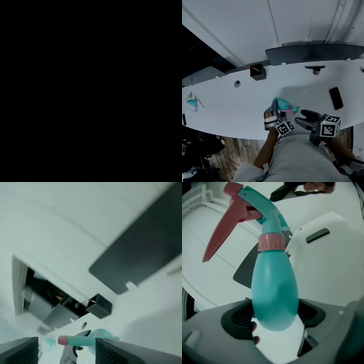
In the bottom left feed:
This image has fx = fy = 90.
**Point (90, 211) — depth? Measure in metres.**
around 0.523 meters

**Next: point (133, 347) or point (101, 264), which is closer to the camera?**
point (133, 347)

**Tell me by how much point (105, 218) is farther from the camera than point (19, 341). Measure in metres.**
around 0.479 meters

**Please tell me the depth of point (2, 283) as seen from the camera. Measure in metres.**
around 1.044 meters

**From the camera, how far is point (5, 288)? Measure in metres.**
around 1.100 meters

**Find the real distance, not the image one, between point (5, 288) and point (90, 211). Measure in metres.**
around 1.721 meters

